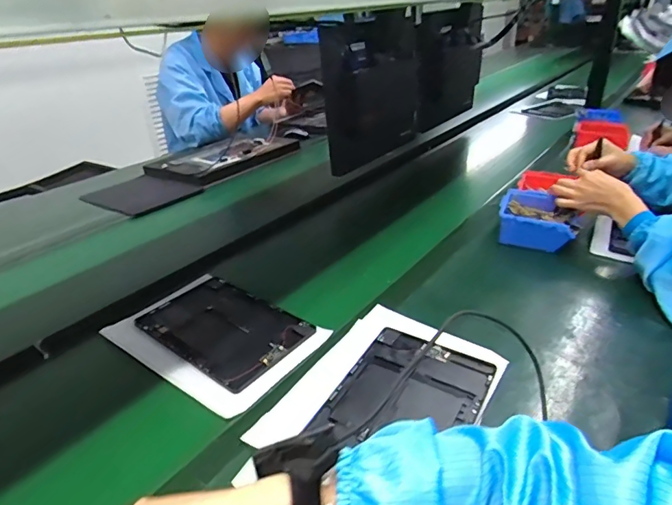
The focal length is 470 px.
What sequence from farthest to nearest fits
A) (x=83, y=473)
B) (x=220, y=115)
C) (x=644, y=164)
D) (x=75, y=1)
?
(x=220, y=115) > (x=644, y=164) > (x=83, y=473) > (x=75, y=1)

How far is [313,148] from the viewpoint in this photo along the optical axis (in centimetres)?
144.9

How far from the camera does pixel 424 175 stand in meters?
1.288

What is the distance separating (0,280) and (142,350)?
0.460 meters

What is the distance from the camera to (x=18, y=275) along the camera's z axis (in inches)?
36.85

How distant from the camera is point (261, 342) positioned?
67.5 cm

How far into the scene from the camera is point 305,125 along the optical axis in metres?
1.515

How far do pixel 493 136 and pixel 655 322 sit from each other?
3.055 feet

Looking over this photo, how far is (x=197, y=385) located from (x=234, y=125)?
3.759 ft

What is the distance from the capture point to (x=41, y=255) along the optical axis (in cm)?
98.3

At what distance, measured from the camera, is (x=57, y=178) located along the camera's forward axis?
5.087 feet

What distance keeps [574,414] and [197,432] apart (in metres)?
0.433

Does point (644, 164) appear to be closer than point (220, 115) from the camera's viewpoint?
Yes

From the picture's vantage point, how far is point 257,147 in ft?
4.376

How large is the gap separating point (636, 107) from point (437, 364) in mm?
943

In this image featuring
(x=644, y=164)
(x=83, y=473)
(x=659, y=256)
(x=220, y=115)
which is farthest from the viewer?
(x=220, y=115)

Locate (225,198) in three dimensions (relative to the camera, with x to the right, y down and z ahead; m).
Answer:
(-0.291, -0.142, 1.244)

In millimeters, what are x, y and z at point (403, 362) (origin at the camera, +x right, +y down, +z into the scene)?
(86, 140, 597)

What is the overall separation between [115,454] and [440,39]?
41.71 inches

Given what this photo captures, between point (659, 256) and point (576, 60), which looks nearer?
point (659, 256)

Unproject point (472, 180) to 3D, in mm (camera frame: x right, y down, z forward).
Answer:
(363, -192, 1247)

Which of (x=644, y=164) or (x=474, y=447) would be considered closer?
(x=474, y=447)

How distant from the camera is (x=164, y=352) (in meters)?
0.657
